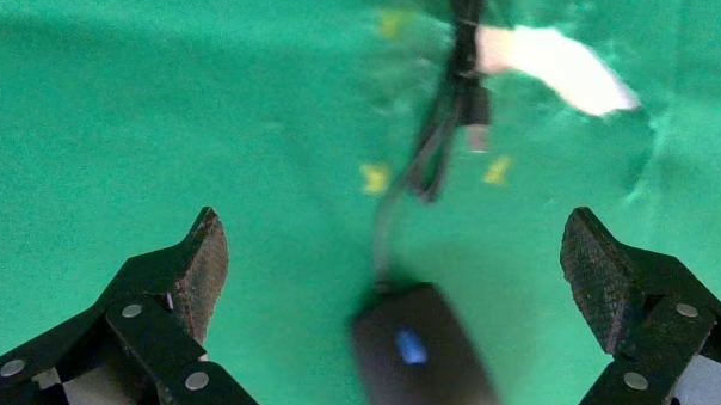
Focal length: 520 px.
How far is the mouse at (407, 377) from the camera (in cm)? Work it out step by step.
True size: about 5.6 cm
Opposite edges: (367, 394), (474, 350)
Size in pixels = sqrt((474 - 367)^2 + (394 - 350)^2) = 116 px
Depth = focal length * true size / size in pixels = 520 * 5.6 / 116 = 25.1 cm
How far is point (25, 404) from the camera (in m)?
0.079
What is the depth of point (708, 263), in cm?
28.5
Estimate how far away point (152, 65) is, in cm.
23.2
